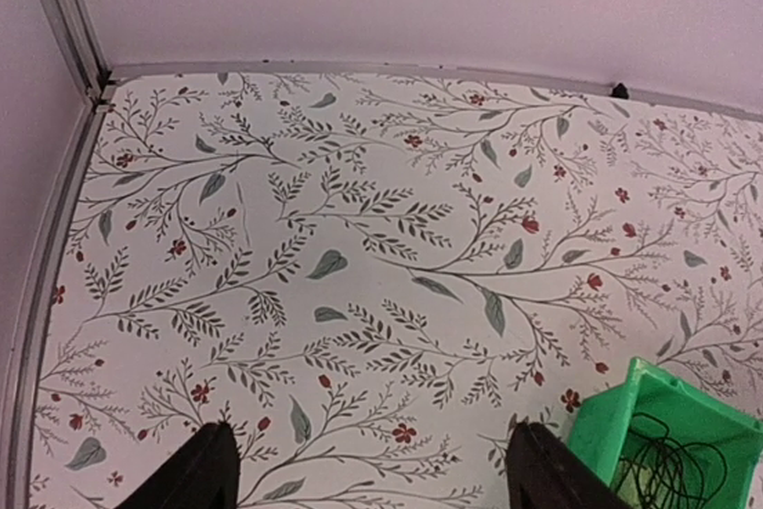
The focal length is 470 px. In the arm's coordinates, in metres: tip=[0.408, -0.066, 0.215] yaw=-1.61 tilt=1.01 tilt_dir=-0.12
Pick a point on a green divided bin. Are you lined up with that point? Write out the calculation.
Green divided bin: at (697, 417)
Spot straight below the gripper: (333, 464)
Offset right in the picture ≈ 0.239 m
Offset up in the picture ≈ 0.005 m
Picture right, in the arm's axes = (cos(yaw), sin(yaw)) = (cos(-1.61), sin(-1.61)) = (-0.039, -0.999)
Picture up, in the arm's axes = (-sin(yaw), cos(yaw)) = (0.999, -0.039)
Move = offset right * picture right + offset up * picture up = 0.239 * (-0.039, -0.999) + 0.005 * (0.999, -0.039) = (-0.004, -0.239) m
New position = tip + move = (0.408, -0.066) + (-0.004, -0.239) = (0.404, -0.305) m
Length of the move = sqrt((-0.004)^2 + (-0.239)^2) = 0.239 m
Lined up (within 0.02 m)? 0.239 >= 0.02, so no
